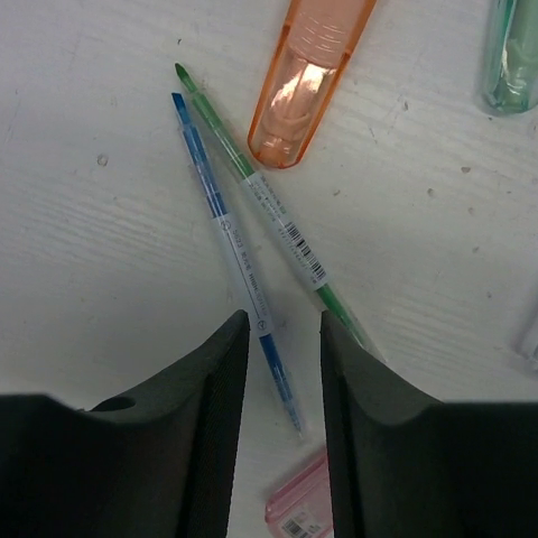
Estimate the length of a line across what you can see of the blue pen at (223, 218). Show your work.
Physical span ≈ 14.1 cm
Endpoints: (177, 93), (302, 431)
Span in the image = √((302 - 177)² + (431 - 93)²) = 360 px
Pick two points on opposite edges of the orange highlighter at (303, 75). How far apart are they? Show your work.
Physical span ≈ 2.3 cm
Endpoints: (271, 61), (335, 89)
Span in the image = √((335 - 271)² + (89 - 61)²) = 70 px
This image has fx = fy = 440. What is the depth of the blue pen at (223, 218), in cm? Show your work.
Depth = focal length × physical span / span in the image = 440 × 14.1 / 360 = 17.2 cm
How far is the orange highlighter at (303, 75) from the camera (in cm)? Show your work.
Depth = focal length × physical span / span in the image = 440 × 2.3 / 70 = 14.5 cm
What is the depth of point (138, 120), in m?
0.156
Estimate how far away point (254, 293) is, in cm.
16.8
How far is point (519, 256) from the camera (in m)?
0.173
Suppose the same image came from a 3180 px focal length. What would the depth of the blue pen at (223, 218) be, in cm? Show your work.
Depth = focal length × physical span / span in the image = 3180 × 14.1 / 360 = 124.5 cm
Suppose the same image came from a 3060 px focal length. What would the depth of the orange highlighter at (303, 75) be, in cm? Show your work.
Depth = focal length × physical span / span in the image = 3060 × 2.3 / 70 = 100.5 cm
